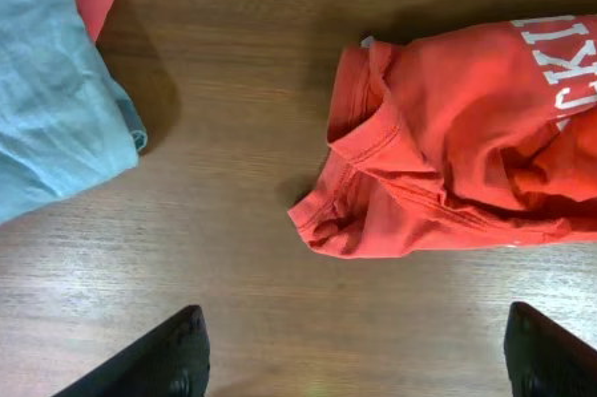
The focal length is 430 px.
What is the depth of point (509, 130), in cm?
27.1
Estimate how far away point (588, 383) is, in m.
0.063
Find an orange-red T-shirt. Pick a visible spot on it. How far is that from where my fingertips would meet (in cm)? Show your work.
Where the fingertips would meet: pixel (356, 327), depth ~ 9.5 cm
Orange-red T-shirt: pixel (559, 128), depth ~ 29.0 cm
Forward = object depth - fingertip depth = 29.0 - 9.5 = 19.5 cm
Right of the fingertips ~ 13.5 cm
Down from the fingertips ~ -6.5 cm
Distance = sqrt(forward**2 + right**2 + down**2) = sqrt(19.5**2 + 13.5**2 + (-6.5)**2) = 24.6 cm
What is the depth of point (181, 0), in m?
0.279
